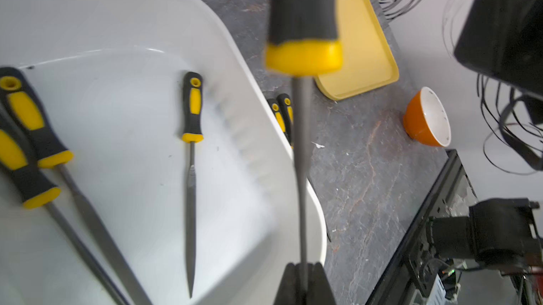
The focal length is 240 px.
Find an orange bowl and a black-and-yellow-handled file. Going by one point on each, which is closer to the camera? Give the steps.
Orange bowl: pixel (425, 119), depth: about 44.4 cm
Black-and-yellow-handled file: pixel (18, 98), depth: about 14.2 cm
Comparison: 14.2 < 44.4
Closer to the camera: black-and-yellow-handled file
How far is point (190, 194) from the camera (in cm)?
20.0
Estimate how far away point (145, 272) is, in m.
0.169
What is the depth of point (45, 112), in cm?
15.2
